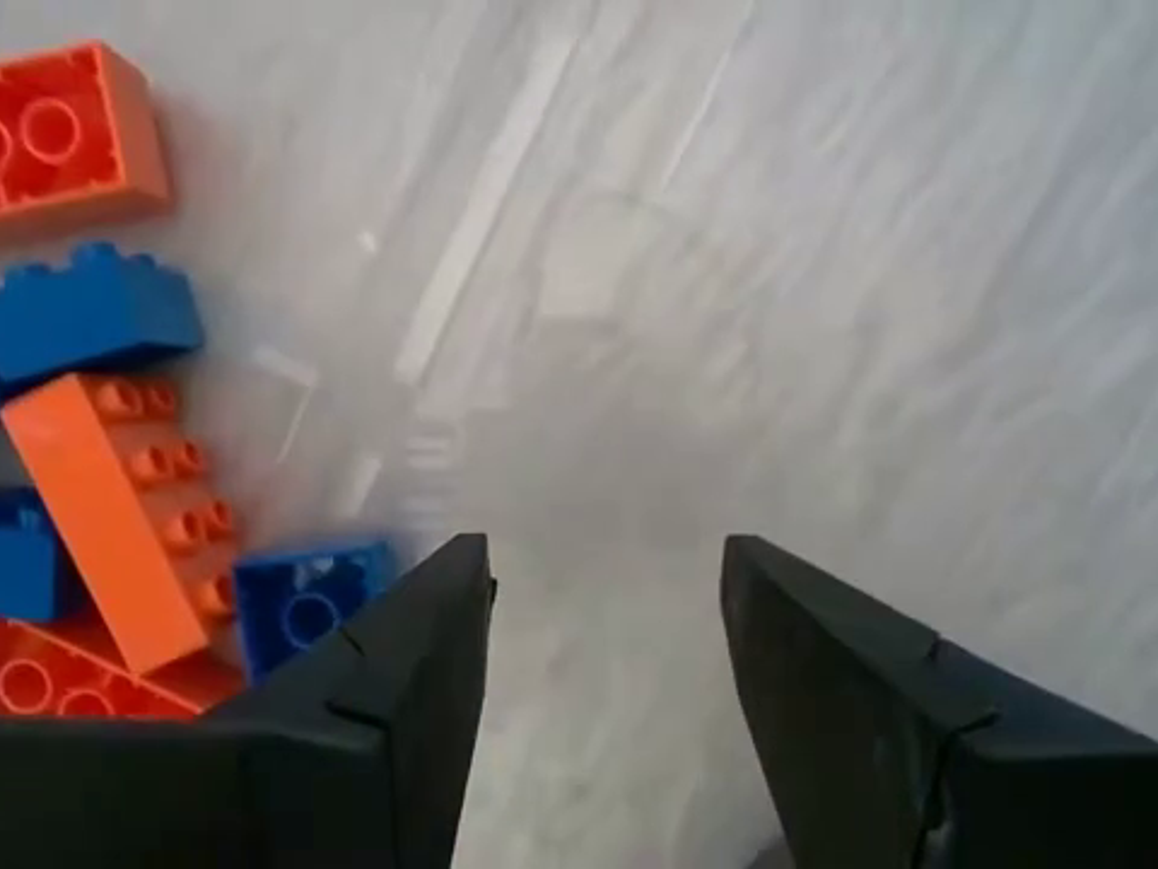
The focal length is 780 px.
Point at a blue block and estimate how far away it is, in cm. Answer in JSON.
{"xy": [97, 315], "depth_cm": 16.1}
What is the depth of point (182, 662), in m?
0.180
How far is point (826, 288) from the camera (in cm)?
18.5
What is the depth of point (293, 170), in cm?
18.9
